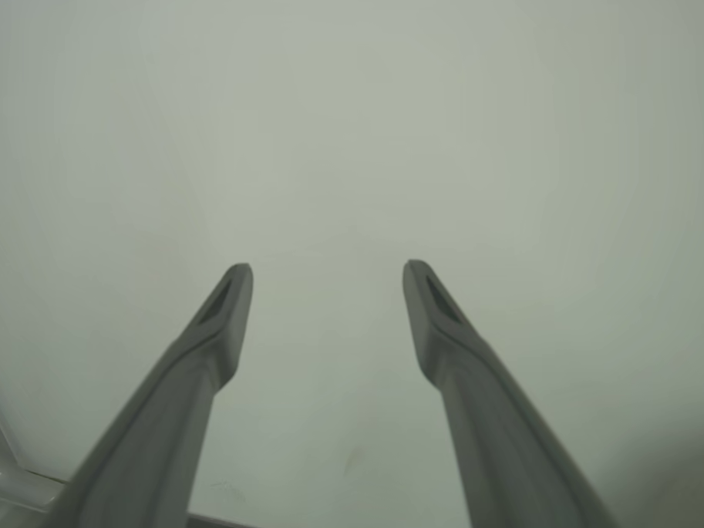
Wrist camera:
Input: Check if the point at (171, 146) is closer to camera than the point at (69, 393). True or false?
Output: True
Input: At what distance from the camera does the point at (27, 248) appear in centimetres?
Output: 40.9
Input: Is the point at (231, 509) or is the point at (314, 192) the farther one from the camera?
Output: point at (231, 509)
Input: Along the viewing direction, how far away is the point at (442, 122) in centimetres?
Output: 27.1
Input: Find the depth of the point at (122, 139). Use centimetres.
Output: 33.2
Input: Find the real distance, not the image one, between the point at (122, 139) and the point at (171, 146). Use centimetres.
Output: 5.6
Input: Between the point at (314, 192) and the point at (69, 393), what's the distance in centimetres?
Output: 46.8
